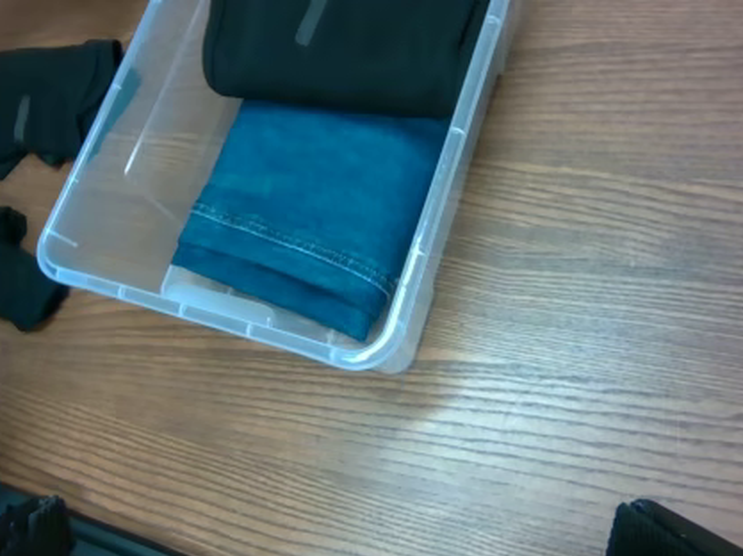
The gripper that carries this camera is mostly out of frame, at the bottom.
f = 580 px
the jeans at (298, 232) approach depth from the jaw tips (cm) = 35.6
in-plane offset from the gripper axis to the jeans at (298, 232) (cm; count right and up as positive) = -3.3, -5.2
